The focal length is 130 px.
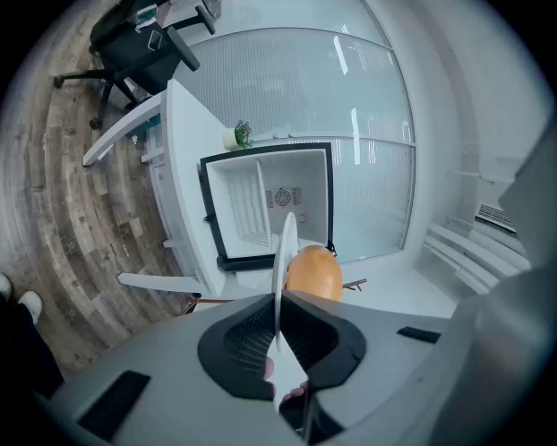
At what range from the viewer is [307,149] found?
1.356ft

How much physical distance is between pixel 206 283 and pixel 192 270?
96 millimetres

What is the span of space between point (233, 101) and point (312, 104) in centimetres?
55.9

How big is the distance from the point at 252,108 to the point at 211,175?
27.32 inches

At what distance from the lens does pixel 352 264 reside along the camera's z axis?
3.782 feet

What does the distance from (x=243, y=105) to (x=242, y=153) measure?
682mm

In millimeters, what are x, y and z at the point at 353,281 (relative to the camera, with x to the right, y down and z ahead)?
(635, 500, 1007)

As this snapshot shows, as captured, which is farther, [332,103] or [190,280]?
[332,103]

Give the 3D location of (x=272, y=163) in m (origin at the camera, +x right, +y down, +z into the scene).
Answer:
(-0.028, -0.278, 0.600)

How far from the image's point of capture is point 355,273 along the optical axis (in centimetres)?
107.2

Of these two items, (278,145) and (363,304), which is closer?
(278,145)

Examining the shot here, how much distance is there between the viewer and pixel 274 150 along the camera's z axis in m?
0.410

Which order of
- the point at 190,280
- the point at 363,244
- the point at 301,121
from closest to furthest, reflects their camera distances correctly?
the point at 190,280 → the point at 301,121 → the point at 363,244

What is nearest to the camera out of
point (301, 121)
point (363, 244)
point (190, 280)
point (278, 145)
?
point (278, 145)

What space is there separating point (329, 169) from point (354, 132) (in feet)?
2.461

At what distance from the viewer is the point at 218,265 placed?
20.07 inches

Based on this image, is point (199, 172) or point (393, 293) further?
point (393, 293)

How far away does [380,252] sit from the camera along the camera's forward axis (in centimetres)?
116.9

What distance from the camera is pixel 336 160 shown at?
35.53 inches

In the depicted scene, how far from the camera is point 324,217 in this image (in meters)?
0.501

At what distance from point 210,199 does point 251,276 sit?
0.339 m

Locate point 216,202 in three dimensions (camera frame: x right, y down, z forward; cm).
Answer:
(-22.4, -7.3, 45.9)

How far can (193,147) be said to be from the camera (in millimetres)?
401
